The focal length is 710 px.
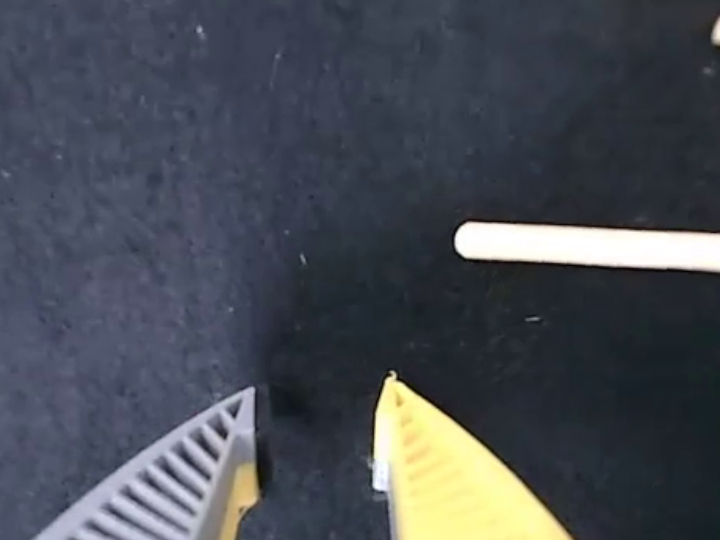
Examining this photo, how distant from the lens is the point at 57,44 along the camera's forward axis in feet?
0.368

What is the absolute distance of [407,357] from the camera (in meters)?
0.121

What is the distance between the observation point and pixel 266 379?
0.123 m

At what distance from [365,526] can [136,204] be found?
70 mm

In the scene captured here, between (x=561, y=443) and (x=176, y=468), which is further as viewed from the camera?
(x=561, y=443)

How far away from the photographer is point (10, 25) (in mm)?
112

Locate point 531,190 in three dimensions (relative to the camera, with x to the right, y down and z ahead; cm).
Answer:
(2.7, -1.2, 11.5)

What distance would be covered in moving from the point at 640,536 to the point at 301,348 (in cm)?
6.8

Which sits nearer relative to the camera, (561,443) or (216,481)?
(216,481)

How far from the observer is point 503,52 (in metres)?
0.110

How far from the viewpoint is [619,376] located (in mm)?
121

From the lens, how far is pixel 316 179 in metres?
0.115

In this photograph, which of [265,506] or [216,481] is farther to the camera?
[265,506]

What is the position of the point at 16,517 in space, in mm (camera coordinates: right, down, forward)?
(-67, 48, 133)

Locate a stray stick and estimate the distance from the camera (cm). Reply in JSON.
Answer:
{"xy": [630, 251], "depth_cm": 11.6}

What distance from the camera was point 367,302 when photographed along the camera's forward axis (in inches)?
4.70

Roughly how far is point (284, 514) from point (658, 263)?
0.077m
